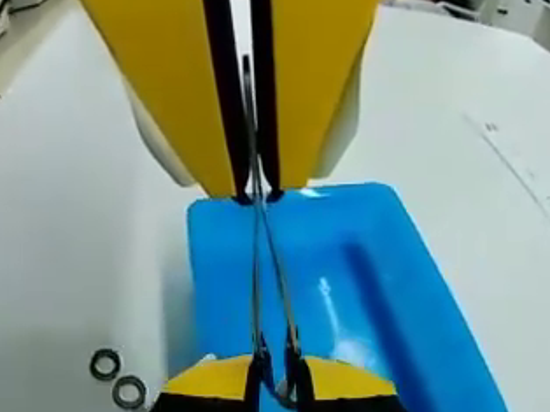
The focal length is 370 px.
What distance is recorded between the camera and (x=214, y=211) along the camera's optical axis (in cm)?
19.7

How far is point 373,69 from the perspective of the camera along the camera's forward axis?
45.7 centimetres

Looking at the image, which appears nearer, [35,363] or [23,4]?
[35,363]

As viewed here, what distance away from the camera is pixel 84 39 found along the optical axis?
1.577ft

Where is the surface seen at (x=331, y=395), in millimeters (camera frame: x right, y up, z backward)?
(14, -47, -83)

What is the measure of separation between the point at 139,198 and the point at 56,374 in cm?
14.1

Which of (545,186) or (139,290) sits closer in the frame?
(139,290)

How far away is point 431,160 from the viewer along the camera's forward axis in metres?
0.33

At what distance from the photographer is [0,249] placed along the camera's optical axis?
21.6 cm

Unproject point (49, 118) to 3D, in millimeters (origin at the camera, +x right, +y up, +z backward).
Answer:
(-236, 89, -330)

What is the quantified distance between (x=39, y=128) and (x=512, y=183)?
1.578ft

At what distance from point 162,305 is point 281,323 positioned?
7.1cm

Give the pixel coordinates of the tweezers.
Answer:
(256, 262)

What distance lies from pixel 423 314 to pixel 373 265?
0.05 m

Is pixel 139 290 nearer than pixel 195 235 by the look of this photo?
No

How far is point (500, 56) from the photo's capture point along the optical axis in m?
0.60

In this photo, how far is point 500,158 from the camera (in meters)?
0.34

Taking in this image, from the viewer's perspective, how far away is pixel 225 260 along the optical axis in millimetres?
224
